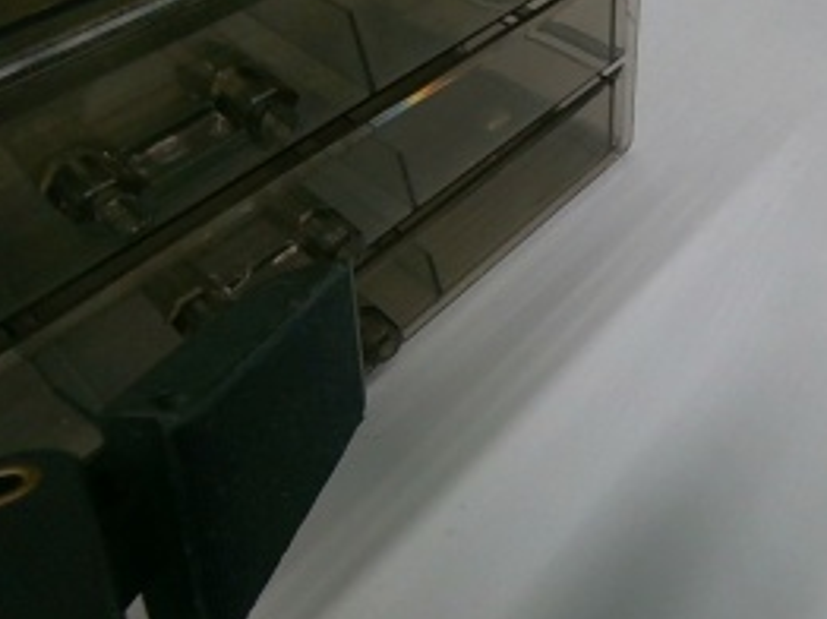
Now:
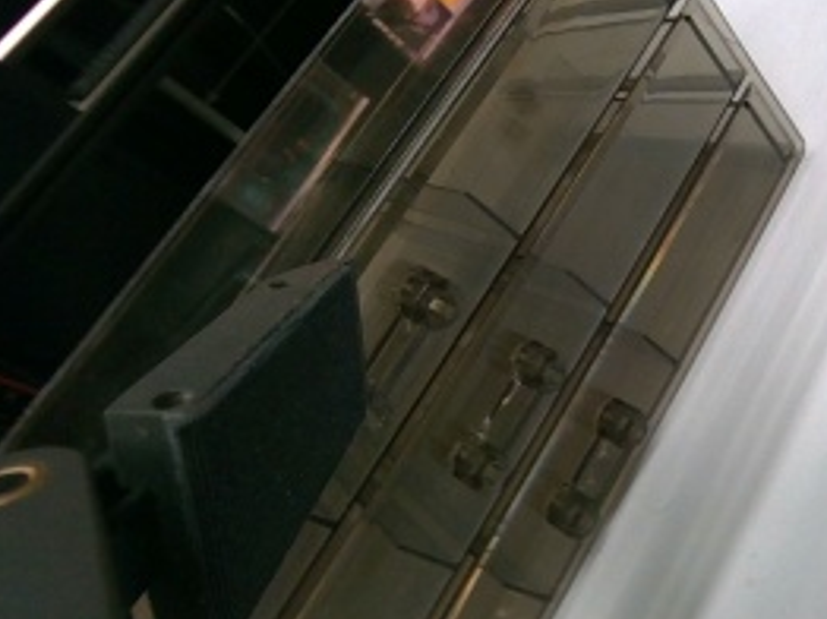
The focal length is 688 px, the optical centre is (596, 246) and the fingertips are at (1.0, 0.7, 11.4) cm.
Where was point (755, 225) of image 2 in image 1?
[559, 198]
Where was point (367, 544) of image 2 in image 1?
[20, 378]
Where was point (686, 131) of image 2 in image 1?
[542, 84]
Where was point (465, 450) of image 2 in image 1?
[203, 300]
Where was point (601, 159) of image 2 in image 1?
[454, 78]
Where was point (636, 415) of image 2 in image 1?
[391, 328]
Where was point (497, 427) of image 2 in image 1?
[244, 289]
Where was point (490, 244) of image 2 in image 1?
[338, 85]
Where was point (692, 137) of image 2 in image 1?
[545, 92]
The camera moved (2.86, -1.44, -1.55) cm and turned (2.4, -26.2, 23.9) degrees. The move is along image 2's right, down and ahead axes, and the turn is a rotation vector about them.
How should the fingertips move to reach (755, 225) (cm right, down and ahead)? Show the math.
Same point in image 1: (559, 198)
Lens distortion: small
Corrected for the turn = (559, 198) rotated by (-2.4, 26.2, -23.9) degrees = (867, 175)
Shift in x = 867 - 755 = 112 px
Pixels from centre = 867 - 596 = 271 px
Depth = (focal length * move right - pixels from centre * move ahead) / shift = (688 * 2.86 - 271 * (-1.55)) / 112 = (1967.68 - (-420.05)) / 112 = 2387.73 / 112 = 21.3 cm
Right of the camera = (x - centre x) * depth / focal length = (755 - 596) * 21.3 / 688 = 4.9 cm
Down from the camera = (y - centre y) * depth / focal length = (225 - 246) * 21.3 / 688 = -0.7 cm
From the fingertips = (right, down, depth) - fingertips = (4.9, -0.7, 21.3) - (1.0, 0.7, 11.4) = (3.9, -1.4, 9.9) cm
Would the fingertips close on that exact spot? no
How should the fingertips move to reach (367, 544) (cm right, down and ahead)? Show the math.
Same point in image 1: (20, 378)
Lens distortion: small
Corrected for the turn = (20, 378) rotated by (-2.4, 26.2, -23.9) degrees = (499, 503)
Shift in x = 499 - 367 = 132 px
Pixels from centre = 499 - 596 = -97 px
Depth = (focal length * move right - pixels from centre * move ahead) / shift = (688 * 2.86 - (-97) * (-1.55)) / 132 = (1967.68 - 150.35) / 132 = 1817.33 / 132 = 13.8 cm
Right of the camera = (x - centre x) * depth / focal length = (367 - 596) * 13.8 / 688 = -4.6 cm
Down from the camera = (y - centre y) * depth / focal length = (544 - 246) * 13.8 / 688 = 6.0 cm
From the fingertips = (right, down, depth) - fingertips = (-4.6, 6.0, 13.8) - (1.0, 0.7, 11.4) = (-5.6, 5.3, 2.4) cm
Would the fingertips close on that exact spot? no
